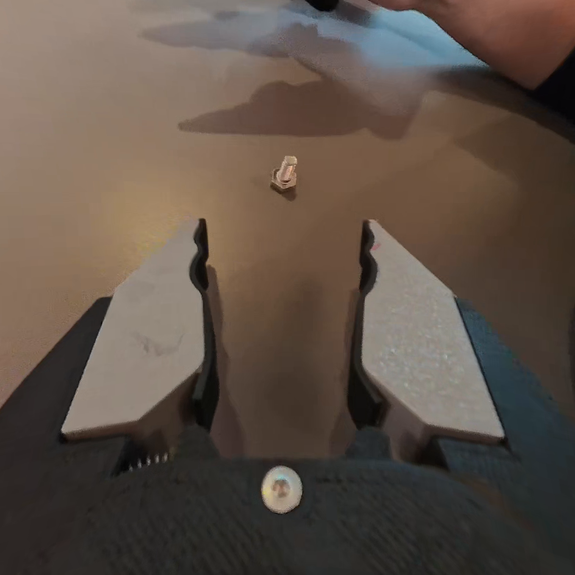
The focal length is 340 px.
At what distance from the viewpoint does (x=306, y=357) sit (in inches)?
6.73

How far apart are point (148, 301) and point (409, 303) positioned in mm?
68

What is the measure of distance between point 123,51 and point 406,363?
0.791 ft

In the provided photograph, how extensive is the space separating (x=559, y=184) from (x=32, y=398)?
12.58 inches

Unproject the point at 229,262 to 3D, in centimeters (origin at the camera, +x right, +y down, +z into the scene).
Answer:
(-3.0, -1.4, 17.6)

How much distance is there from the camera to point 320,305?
0.590 feet

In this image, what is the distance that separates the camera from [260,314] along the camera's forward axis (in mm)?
172

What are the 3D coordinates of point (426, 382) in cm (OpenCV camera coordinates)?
(2.8, 1.9, 7.2)

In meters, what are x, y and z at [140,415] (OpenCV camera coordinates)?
(-0.027, 0.023, 0.066)

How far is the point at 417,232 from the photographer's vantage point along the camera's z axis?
0.675ft

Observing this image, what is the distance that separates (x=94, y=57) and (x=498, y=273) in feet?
0.915

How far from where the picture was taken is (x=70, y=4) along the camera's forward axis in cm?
19.9

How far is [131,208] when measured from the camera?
0.565ft

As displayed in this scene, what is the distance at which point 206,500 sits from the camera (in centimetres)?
5.2

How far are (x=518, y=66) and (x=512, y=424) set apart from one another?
0.964 feet

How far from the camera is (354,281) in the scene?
188 millimetres

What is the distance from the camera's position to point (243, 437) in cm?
15.6
